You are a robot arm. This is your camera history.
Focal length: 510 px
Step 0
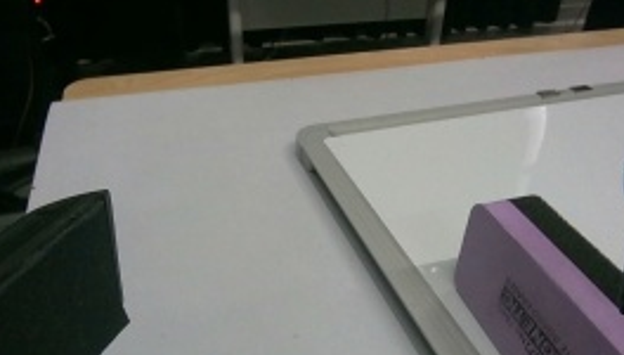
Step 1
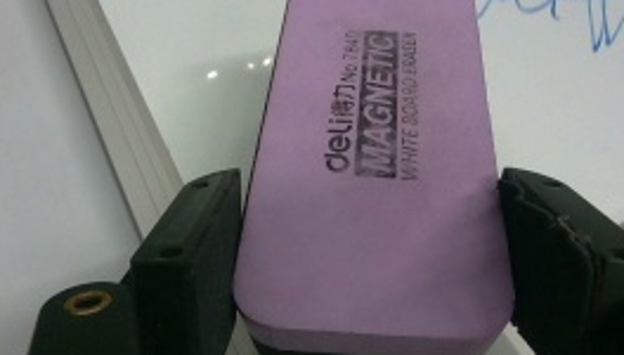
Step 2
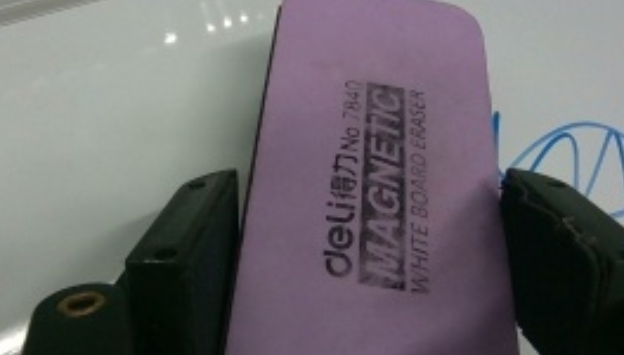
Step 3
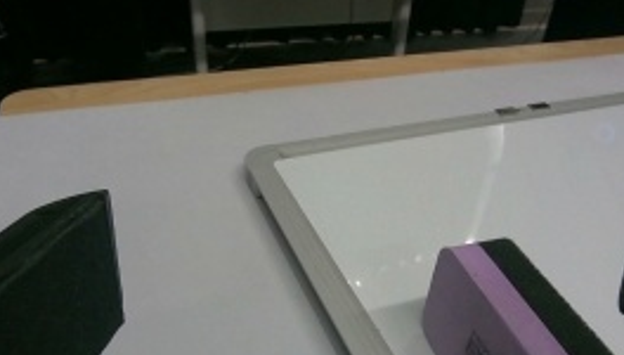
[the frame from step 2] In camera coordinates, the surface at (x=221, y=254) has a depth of 8.3 cm.
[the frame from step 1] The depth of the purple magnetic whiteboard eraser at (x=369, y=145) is 10.1 cm.
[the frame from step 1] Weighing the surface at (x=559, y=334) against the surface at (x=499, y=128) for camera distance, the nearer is the surface at (x=559, y=334).
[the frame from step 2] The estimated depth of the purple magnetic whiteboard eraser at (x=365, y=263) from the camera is 8.4 cm.
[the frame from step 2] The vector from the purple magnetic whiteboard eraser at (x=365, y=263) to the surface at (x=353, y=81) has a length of 3.8 cm.
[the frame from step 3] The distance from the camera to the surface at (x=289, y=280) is 25.3 cm.
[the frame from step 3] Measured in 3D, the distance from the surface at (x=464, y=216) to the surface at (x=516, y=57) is 37.0 cm.
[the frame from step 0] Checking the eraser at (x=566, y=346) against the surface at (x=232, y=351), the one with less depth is the eraser at (x=566, y=346).
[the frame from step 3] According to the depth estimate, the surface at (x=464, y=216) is 29.6 cm from the camera.
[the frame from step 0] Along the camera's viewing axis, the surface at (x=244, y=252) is 26.4 cm out.
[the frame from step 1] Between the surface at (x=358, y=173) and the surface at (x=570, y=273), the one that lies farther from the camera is the surface at (x=358, y=173).
